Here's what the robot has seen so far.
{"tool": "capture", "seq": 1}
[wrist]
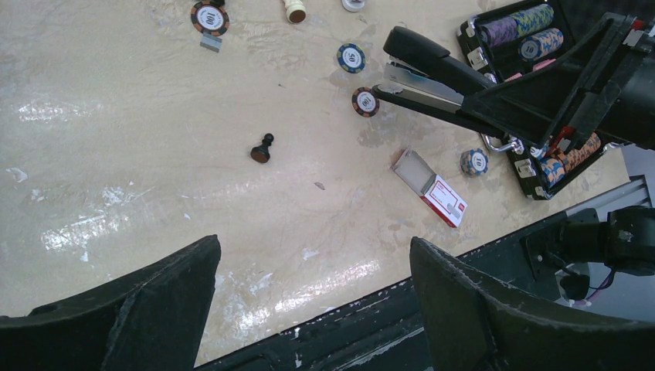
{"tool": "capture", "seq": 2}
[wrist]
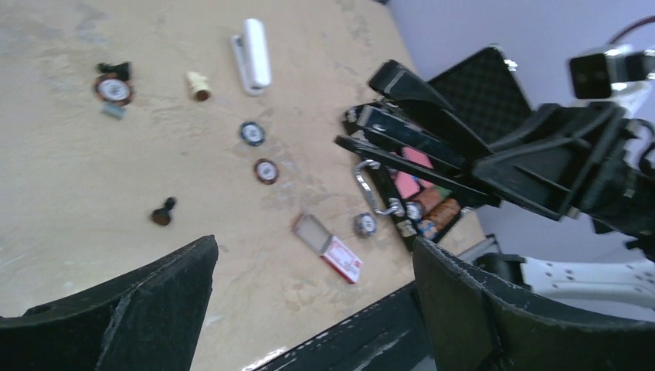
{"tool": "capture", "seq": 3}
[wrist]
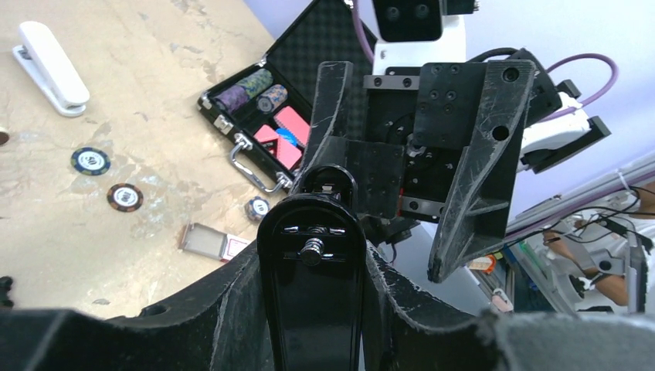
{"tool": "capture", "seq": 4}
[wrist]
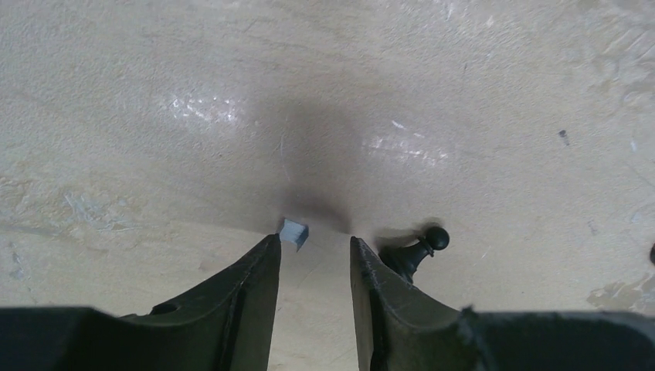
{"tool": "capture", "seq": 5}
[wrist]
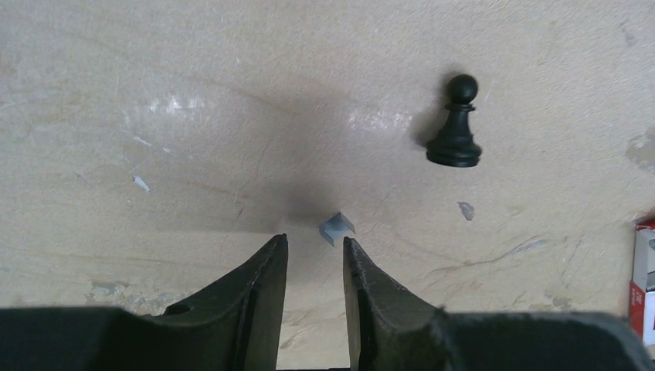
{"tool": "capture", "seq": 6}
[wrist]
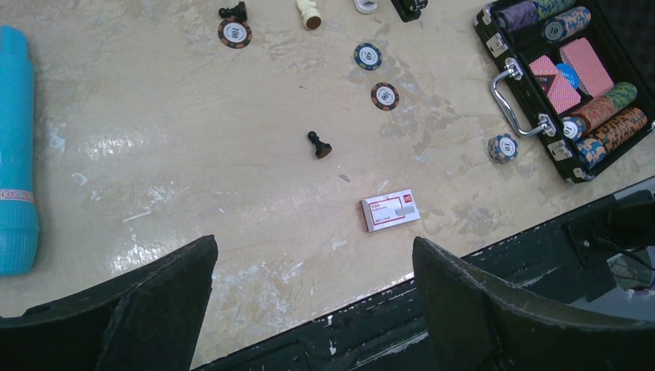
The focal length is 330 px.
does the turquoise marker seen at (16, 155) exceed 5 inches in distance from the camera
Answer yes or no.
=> yes
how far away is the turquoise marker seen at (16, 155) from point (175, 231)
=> That's roughly 5.8 inches.
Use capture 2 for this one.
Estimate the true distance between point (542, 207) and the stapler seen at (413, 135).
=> It comes to 4.7 inches.
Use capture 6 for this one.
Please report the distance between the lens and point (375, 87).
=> That's 17.3 inches.
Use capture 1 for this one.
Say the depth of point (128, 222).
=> About 12.1 inches.
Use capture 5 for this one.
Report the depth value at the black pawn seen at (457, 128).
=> Depth: 5.0 inches.
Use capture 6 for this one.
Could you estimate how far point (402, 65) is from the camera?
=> 18.2 inches or so.
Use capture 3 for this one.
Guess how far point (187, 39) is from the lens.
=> Estimated at 25.2 inches.
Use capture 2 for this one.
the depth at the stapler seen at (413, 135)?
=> Estimated at 10.1 inches.
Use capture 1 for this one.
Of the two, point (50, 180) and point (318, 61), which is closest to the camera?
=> Should be point (50, 180).
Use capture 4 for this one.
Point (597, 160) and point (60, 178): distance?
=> It's about 9.0 inches.
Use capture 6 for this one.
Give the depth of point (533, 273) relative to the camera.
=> Close to 17.7 inches.
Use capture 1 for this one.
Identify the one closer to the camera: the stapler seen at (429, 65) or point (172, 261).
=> That's point (172, 261).
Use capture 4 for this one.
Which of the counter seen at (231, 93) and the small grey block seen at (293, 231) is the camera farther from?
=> The small grey block, it's more distant.
